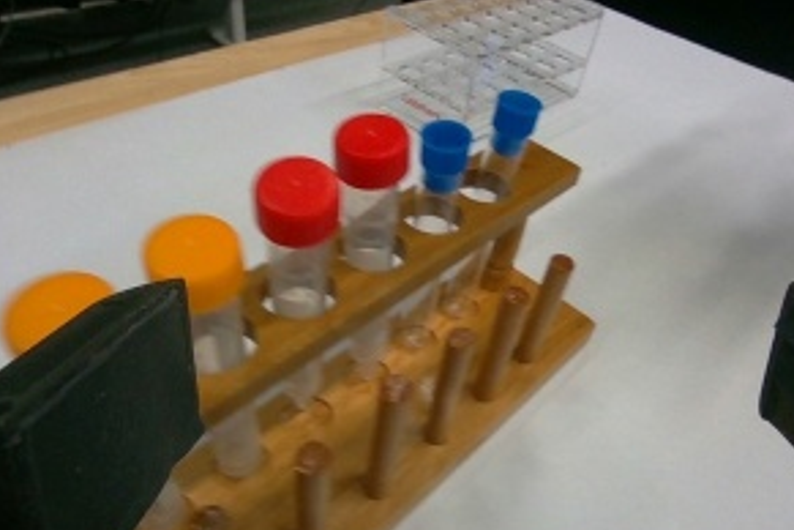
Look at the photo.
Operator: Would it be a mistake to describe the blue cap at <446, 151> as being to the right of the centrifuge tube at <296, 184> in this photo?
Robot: no
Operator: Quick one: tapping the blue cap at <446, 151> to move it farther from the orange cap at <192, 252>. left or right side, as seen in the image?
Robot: left
